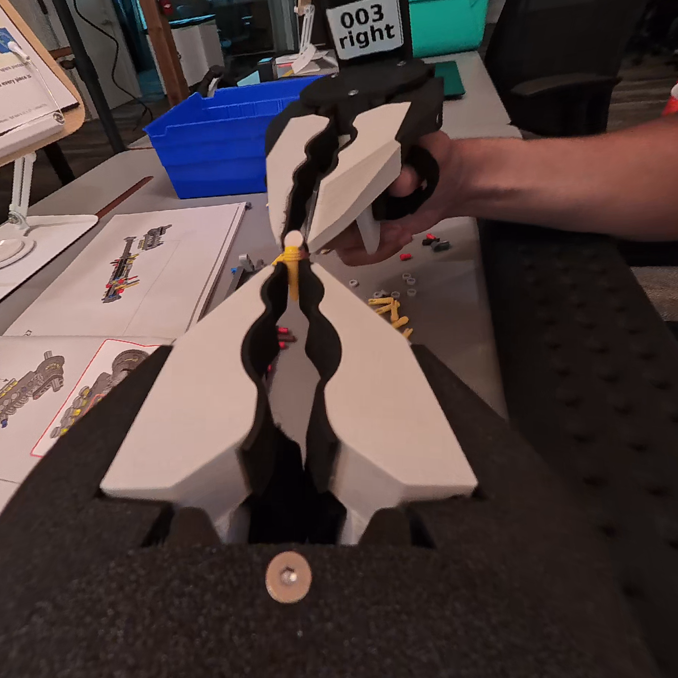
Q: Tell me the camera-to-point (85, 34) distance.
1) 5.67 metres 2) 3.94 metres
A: 2) 3.94 metres
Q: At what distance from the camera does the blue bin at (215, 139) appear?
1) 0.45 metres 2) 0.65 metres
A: 1) 0.45 metres
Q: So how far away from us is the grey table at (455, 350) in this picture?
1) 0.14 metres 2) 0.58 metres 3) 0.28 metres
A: 3) 0.28 metres
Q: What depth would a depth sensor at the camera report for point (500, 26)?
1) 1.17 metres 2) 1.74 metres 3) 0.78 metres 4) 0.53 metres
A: 1) 1.17 metres
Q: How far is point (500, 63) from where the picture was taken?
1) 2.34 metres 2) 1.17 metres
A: 2) 1.17 metres
